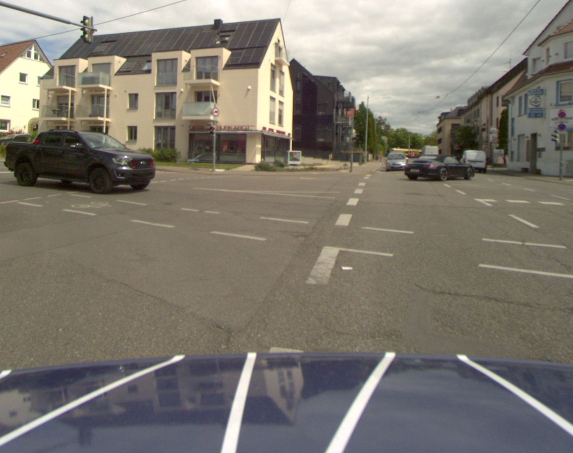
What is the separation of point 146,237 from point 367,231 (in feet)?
13.3

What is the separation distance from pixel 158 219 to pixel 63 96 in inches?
1298

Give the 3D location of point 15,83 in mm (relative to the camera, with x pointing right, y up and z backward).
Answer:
(-31735, 16339, -43121)

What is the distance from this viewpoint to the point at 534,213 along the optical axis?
10.7m

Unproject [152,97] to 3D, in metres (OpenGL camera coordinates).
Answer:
(-11.24, 10.47, -31.75)

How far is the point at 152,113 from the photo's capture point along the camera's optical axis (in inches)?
1260

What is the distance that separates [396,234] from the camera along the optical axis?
25.5 feet

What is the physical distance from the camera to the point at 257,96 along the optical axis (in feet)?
97.0

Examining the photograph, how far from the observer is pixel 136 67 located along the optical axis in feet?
107

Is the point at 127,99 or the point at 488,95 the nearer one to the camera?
the point at 127,99

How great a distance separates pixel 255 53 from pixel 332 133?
17.7m

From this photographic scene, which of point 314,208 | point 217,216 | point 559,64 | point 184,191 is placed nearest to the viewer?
point 217,216

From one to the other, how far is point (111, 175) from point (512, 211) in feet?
34.3

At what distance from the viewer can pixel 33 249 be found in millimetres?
6236

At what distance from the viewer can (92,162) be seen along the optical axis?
1093cm

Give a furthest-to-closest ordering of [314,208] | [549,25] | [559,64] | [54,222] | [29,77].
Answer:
[29,77] → [549,25] → [559,64] → [314,208] → [54,222]

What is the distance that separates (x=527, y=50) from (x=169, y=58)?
29877 mm

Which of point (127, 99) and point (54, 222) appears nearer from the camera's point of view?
point (54, 222)

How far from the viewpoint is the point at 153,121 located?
32.1 metres

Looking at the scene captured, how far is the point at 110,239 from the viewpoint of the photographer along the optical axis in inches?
276

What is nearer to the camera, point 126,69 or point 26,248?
point 26,248

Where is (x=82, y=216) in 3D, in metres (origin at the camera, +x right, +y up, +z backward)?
(-4.51, 0.20, -8.74)

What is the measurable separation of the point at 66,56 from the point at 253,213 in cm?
3737
